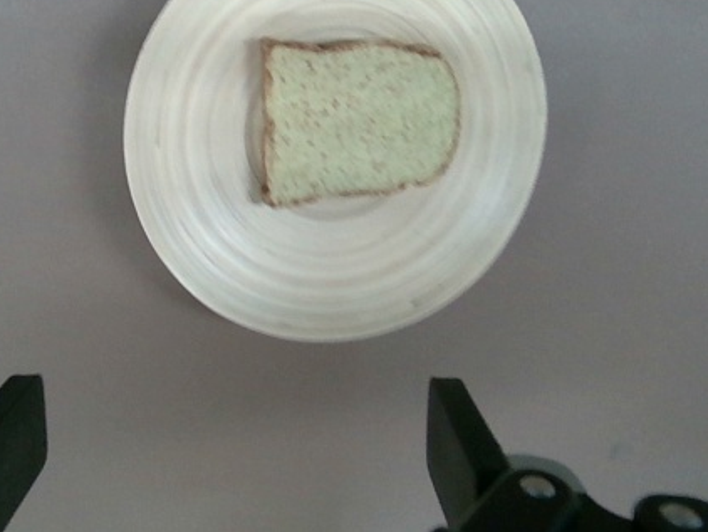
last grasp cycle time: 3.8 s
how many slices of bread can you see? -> just one
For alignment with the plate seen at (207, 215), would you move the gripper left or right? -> Left, judging by the image.
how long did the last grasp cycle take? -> The last grasp cycle took 3.8 s.
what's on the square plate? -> plate is round, not square; it holds bread
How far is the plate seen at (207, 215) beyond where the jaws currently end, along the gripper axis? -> Estimated 30 cm.
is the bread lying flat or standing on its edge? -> lying flat
